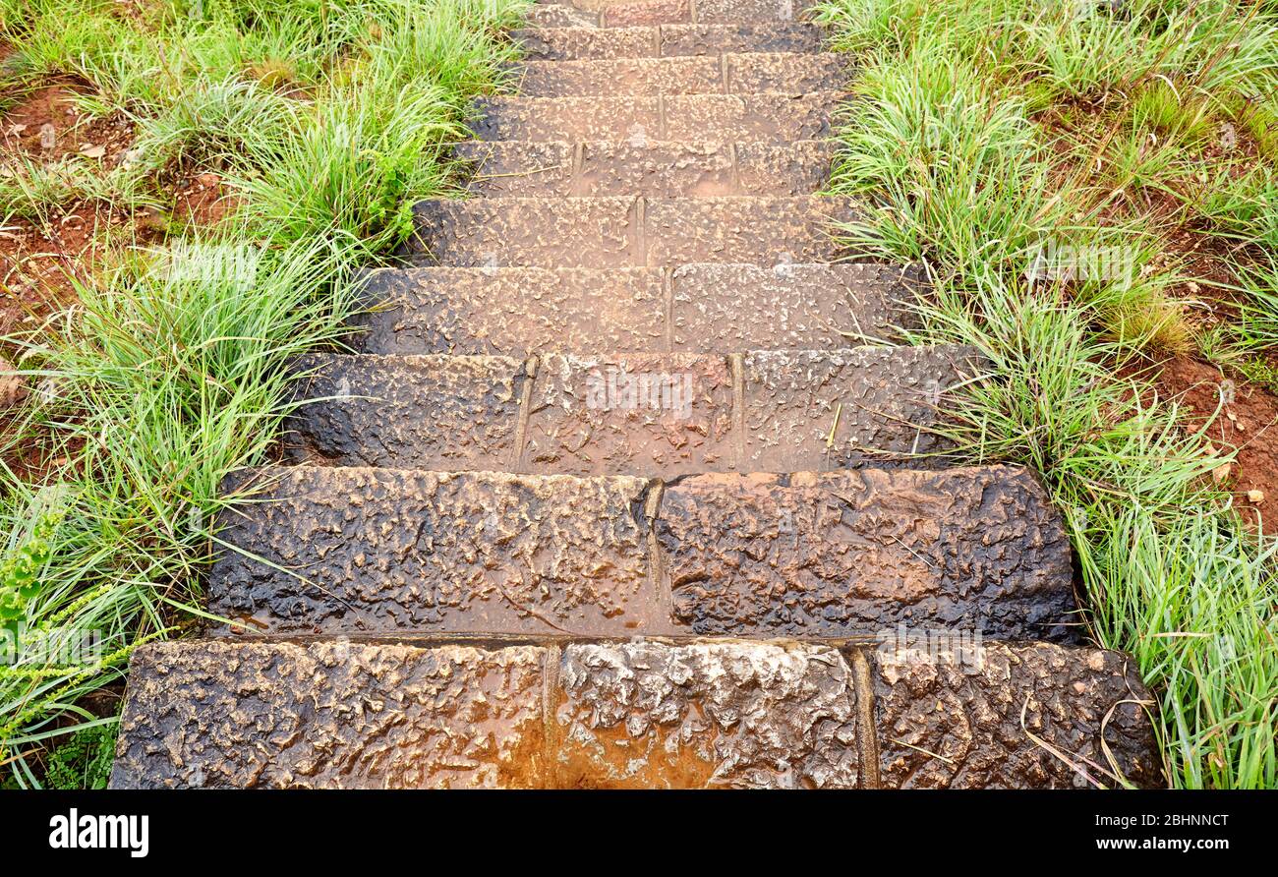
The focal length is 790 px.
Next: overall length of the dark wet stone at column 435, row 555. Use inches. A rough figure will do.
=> 20 in
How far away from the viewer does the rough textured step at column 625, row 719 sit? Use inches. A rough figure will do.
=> 32 in
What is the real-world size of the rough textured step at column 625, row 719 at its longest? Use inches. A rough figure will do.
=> 41 in
